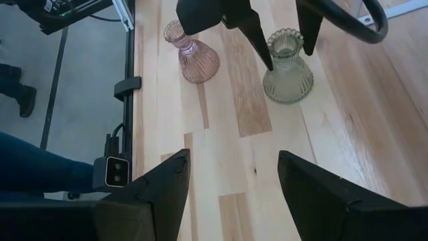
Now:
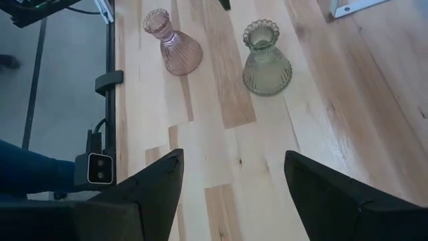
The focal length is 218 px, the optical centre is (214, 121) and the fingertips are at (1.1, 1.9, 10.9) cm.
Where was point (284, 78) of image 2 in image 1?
[306, 86]
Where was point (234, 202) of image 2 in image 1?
[248, 211]
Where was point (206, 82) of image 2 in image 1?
[222, 90]
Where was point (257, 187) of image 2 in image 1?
[272, 197]
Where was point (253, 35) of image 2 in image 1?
[277, 43]
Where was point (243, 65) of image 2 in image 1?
[260, 74]
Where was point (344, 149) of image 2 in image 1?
[363, 162]
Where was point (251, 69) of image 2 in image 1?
[272, 77]
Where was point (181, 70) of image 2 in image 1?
[198, 78]
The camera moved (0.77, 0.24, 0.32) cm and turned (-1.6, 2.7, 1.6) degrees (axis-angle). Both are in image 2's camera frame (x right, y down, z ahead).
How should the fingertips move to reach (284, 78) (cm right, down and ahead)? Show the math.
Match in image 1: (306, 86)
Lens distortion: small
Without the rotation = (306, 86) rotated by (1.6, -2.7, -1.6) degrees = (293, 78)
Disparity in x = 293 - 284 = 9 px, too small to triangulate
Depth ≈ 29.4 cm
Right of the camera = (x - centre x) * depth / focal length = (284 - 214) * 29.4 / 218 = 9.4 cm
Down from the camera = (y - centre y) * depth / focal length = (78 - 121) * 29.4 / 218 = -5.8 cm
From the fingertips = (right, down, depth) - fingertips = (9.4, -5.8, 29.4) - (1.1, 1.9, 10.9) = (8.3, -7.7, 18.5) cm
Would the fingertips close on that exact spot? no
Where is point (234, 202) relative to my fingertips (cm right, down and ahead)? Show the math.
Match in image 1: (248, 211)
Lens distortion: small
Without the rotation = (248, 211) rotated by (1.6, -2.7, -1.6) degrees = (240, 203)
Disparity in x = 240 - 234 = 6 px, too small to triangulate
Depth ≈ 27.3 cm
Right of the camera ≈ 2.5 cm
Down from the camera ≈ 10.3 cm
From the fingertips = (right, down, depth) - fingertips = (2.5, 10.3, 27.3) - (1.1, 1.9, 10.9) = (1.4, 8.4, 16.4) cm
Would the fingertips close on that exact spot? no
